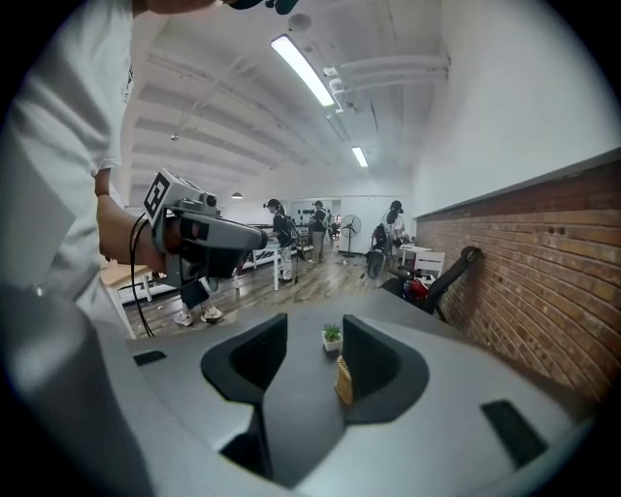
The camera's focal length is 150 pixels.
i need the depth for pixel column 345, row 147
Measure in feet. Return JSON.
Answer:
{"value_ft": 13}
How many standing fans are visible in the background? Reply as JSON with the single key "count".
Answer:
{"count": 1}
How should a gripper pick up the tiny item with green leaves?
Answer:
Grip it gently by the sides of its white pot and keep it upright, without squeezing the leaves.
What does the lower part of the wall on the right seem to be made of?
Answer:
It seems to be made of reddish-brown brick.
